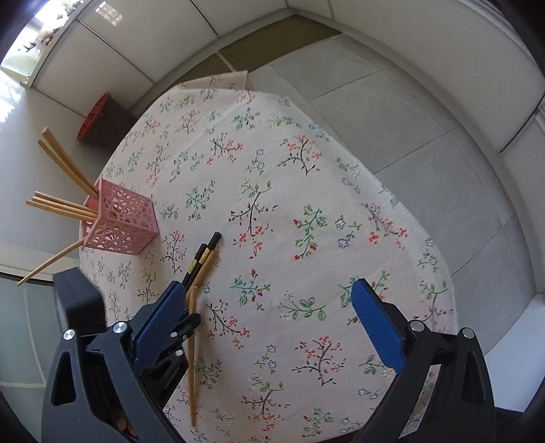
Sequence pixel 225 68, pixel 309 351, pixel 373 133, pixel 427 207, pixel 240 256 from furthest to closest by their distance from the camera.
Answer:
pixel 225 68, pixel 373 133, pixel 427 207, pixel 240 256, pixel 309 351

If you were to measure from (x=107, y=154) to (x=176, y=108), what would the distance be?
0.848m

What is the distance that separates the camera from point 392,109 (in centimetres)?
44.3

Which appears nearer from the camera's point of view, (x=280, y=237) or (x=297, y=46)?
(x=280, y=237)

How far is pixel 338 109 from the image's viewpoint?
0.500 metres

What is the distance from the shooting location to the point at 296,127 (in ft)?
0.774

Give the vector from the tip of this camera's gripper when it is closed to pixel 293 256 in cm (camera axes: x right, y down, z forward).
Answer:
(2.2, -0.7, 7.1)

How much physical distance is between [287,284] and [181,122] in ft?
1.040

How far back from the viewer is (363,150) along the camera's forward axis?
0.456 meters

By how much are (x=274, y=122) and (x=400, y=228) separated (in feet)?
0.629

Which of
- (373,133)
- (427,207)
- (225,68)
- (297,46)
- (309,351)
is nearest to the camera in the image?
(309,351)

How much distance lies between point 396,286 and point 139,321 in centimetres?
19.2

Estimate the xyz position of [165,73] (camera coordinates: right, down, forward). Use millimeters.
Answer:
(-532, -776, 769)

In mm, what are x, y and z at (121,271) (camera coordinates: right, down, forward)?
(-259, 82, 297)

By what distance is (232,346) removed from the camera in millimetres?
202

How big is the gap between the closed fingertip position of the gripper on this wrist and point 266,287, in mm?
79

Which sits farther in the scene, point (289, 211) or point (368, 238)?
point (289, 211)

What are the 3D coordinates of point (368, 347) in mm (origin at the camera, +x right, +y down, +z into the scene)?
(92, 112, 154)

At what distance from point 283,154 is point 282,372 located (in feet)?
0.776

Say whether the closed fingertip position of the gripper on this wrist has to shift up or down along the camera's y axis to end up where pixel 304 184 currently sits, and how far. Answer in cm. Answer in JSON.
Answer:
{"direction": "up", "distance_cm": 7.8}

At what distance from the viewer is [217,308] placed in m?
0.217

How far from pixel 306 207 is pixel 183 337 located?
0.183m

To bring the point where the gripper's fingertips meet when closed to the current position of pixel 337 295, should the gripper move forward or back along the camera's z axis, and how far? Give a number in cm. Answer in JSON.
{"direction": "forward", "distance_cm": 4.8}

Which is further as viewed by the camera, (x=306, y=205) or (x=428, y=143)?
(x=428, y=143)

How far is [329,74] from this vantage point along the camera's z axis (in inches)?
21.08

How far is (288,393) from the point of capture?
16.8 cm

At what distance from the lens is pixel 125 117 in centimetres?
70.0
